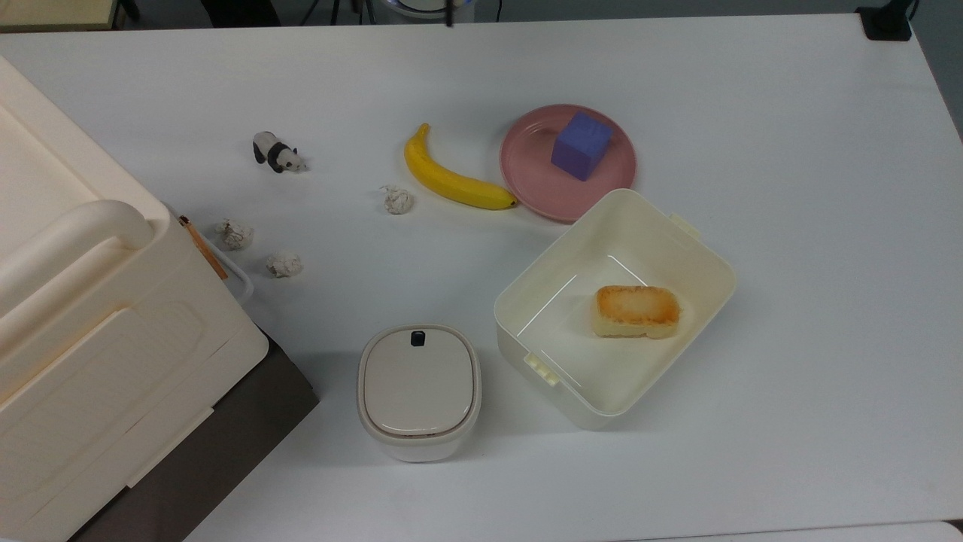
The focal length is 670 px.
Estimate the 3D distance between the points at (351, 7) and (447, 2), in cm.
9.7
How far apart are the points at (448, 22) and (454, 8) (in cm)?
1.6
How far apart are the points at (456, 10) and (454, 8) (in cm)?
0.3
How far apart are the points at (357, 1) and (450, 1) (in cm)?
9.4
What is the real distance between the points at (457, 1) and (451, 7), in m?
0.009
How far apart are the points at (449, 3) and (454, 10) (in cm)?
1.3
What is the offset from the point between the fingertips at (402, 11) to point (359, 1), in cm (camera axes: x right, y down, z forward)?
-4.2, -1.0, 0.0
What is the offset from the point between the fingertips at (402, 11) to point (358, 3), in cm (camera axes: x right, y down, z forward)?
-4.3, -0.7, -0.3
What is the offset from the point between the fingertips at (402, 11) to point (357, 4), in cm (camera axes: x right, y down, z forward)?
-4.3, -0.5, -0.6
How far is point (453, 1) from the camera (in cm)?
62.7
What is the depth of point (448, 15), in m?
0.637
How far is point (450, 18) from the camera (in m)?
0.644
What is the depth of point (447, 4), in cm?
62.6
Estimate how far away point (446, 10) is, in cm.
63.2
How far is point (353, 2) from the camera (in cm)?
64.3
